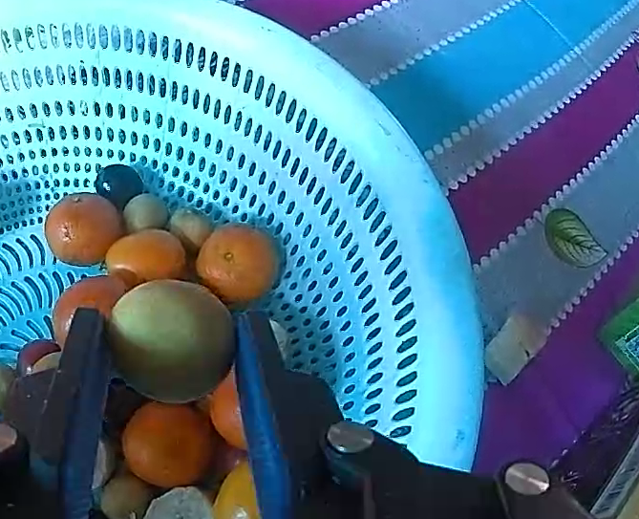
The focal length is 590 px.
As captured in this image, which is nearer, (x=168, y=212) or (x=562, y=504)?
(x=562, y=504)

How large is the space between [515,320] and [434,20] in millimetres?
232

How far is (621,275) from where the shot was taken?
337mm

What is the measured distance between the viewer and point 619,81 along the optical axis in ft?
1.318

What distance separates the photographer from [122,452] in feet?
0.788

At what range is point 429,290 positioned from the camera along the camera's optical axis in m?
0.212

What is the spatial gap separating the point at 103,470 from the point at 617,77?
43.3cm

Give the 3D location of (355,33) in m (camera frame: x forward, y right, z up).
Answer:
(0.388, 0.030, 0.154)

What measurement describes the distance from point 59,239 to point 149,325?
190 millimetres

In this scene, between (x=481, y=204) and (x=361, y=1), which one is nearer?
(x=481, y=204)

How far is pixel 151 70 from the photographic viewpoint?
276 millimetres

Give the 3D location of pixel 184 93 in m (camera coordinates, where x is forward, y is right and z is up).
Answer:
(0.286, -0.068, 0.085)

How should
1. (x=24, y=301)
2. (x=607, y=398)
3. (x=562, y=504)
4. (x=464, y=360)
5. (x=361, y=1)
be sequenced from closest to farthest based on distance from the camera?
(x=562, y=504) → (x=464, y=360) → (x=24, y=301) → (x=607, y=398) → (x=361, y=1)

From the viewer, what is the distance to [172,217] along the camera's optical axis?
29.9cm

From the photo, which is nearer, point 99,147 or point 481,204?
point 99,147

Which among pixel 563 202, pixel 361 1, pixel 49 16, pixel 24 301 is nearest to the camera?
pixel 49 16

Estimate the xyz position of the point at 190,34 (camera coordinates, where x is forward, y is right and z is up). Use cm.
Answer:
(26.3, -6.0, 10.8)

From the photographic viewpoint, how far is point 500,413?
11.54 inches

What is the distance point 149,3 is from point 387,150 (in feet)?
0.448

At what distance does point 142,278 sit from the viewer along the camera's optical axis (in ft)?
0.877

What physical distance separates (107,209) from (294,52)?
0.124 m

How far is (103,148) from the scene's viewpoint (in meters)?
0.298

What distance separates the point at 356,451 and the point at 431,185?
0.515 ft
